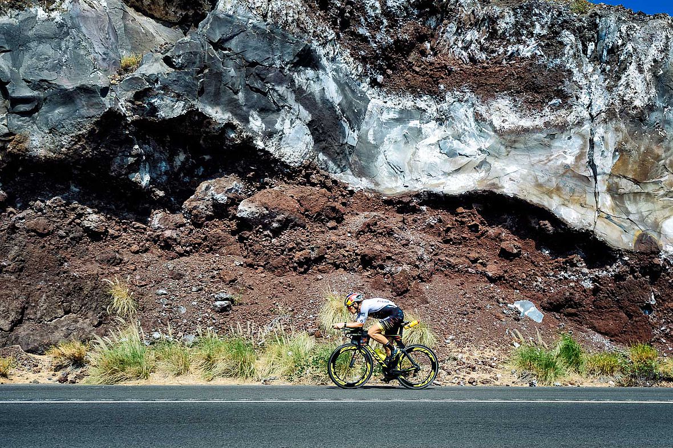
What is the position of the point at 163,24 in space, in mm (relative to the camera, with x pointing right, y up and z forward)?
(-4759, 5498, 15695)

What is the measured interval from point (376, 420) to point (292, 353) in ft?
15.0

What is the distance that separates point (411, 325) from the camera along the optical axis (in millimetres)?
8359

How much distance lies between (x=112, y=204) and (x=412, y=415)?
9.92 meters

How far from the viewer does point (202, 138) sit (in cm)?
1372

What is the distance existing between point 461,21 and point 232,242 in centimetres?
872

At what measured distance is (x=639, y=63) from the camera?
48.2ft

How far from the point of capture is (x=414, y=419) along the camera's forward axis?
5727mm

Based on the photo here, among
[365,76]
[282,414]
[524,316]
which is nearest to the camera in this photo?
[282,414]

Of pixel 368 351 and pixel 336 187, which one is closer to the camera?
pixel 368 351

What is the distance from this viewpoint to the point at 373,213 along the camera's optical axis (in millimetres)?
14195

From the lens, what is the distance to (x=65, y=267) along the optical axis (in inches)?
481

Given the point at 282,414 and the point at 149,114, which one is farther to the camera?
the point at 149,114

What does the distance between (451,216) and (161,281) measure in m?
7.11

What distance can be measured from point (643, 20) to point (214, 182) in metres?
12.2

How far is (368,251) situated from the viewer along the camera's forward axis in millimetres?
13375

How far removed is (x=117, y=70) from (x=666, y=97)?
1364cm

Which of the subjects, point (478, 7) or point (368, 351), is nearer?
point (368, 351)

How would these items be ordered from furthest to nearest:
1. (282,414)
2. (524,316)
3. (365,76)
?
(365,76), (524,316), (282,414)

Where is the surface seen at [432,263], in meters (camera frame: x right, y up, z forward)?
(2.25, -0.93, 13.38)

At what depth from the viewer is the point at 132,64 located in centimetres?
1355

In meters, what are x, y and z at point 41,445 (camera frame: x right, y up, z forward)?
(-2.37, -1.78, 4.57)

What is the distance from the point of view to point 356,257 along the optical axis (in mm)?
13375
